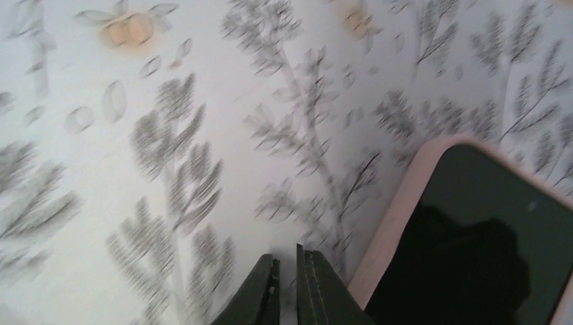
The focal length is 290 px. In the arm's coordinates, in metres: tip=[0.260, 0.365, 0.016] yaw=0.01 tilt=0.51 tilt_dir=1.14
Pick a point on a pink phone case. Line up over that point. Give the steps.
Pink phone case: at (378, 255)
Where the gripper would land: (292, 267)
Offset right in the picture: about 0.028 m
Offset up in the picture: about 0.004 m
Picture right, in the arm's axes = (cos(yaw), sin(yaw)) = (cos(0.01), sin(0.01)) = (1.000, 0.010)
Picture up, in the arm's axes = (-sin(yaw), cos(yaw)) = (-0.010, 1.000)
Move = offset right * picture right + offset up * picture up = 0.028 * (1.000, 0.010) + 0.004 * (-0.010, 1.000) = (0.028, 0.004) m
New position = tip + move = (0.260, 0.365) + (0.028, 0.004) = (0.288, 0.369) m
Length of the move = sqrt(0.028^2 + 0.004^2) = 0.028 m
Lined up before moving (within 0.02 m)? 0.028 >= 0.02, so no
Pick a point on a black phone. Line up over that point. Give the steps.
Black phone: at (480, 267)
Where the gripper would land: (292, 267)
Offset right in the picture: about 0.064 m
Offset up in the picture: about -0.002 m
Picture right, in the arm's axes = (cos(yaw), sin(yaw)) = (cos(0.01), sin(0.01)) = (1.000, 0.010)
Picture up, in the arm's axes = (-sin(yaw), cos(yaw)) = (-0.010, 1.000)
Move = offset right * picture right + offset up * picture up = 0.064 * (1.000, 0.010) + (-0.002) * (-0.010, 1.000) = (0.064, -0.001) m
New position = tip + move = (0.260, 0.365) + (0.064, -0.001) = (0.324, 0.364) m
Length of the move = sqrt(0.064^2 + (-0.001)^2) = 0.064 m
Lined up before moving (within 0.02 m)? 0.064 >= 0.02, so no
